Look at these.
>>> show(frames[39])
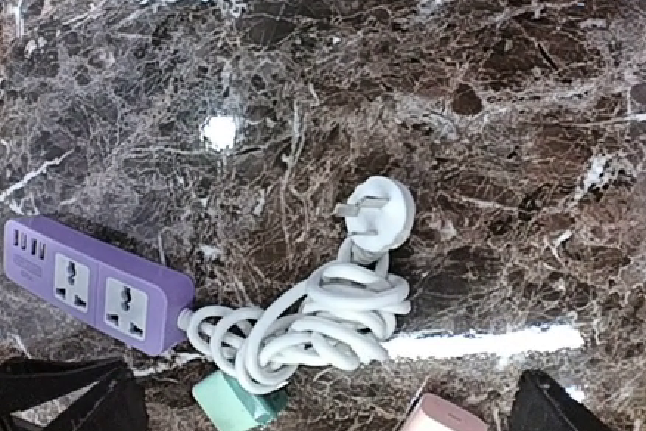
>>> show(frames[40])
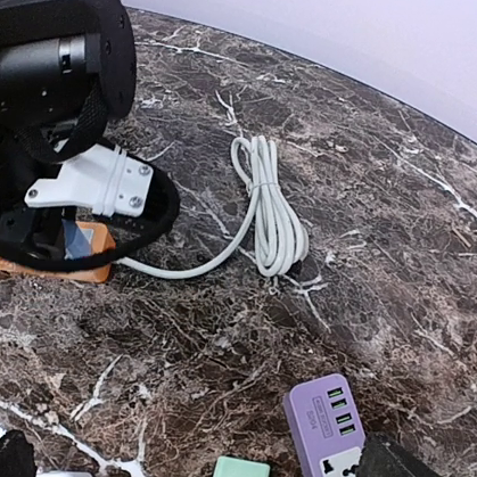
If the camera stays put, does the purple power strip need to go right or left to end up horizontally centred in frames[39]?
Right.

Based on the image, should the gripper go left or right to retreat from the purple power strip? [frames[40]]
Left.

